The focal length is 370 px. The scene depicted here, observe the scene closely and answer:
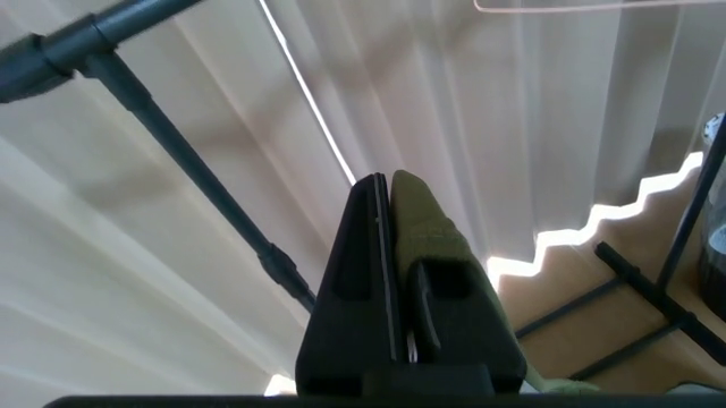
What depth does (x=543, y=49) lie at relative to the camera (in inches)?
28.19

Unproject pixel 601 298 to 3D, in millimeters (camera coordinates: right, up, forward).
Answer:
(689, -266, 1026)

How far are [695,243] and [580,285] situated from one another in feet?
0.981

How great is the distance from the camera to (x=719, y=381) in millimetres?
834

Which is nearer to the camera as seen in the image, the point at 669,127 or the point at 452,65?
the point at 452,65

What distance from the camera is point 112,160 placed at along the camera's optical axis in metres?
0.592

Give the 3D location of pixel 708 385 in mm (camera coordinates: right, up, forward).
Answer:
(802, -415, 833)

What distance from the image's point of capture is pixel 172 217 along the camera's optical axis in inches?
27.13

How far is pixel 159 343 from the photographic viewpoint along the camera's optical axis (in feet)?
2.981

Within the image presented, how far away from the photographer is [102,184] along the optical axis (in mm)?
614

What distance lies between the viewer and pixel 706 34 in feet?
2.653

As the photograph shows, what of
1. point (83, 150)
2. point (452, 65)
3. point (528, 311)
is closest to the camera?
point (83, 150)

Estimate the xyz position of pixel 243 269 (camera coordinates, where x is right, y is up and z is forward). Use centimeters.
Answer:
(-25.7, -14.6, 83.0)

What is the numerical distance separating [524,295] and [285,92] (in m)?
0.904

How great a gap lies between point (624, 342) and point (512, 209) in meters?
0.443

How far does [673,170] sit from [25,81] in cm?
143.7

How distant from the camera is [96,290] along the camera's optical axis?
2.446 feet

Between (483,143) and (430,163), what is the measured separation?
0.132 m

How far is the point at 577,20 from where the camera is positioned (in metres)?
0.698

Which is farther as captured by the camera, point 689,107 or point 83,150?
point 689,107

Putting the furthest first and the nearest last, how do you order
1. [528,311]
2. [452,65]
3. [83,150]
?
[528,311] > [452,65] > [83,150]

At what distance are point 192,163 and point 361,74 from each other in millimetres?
394

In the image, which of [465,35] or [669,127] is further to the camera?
[669,127]
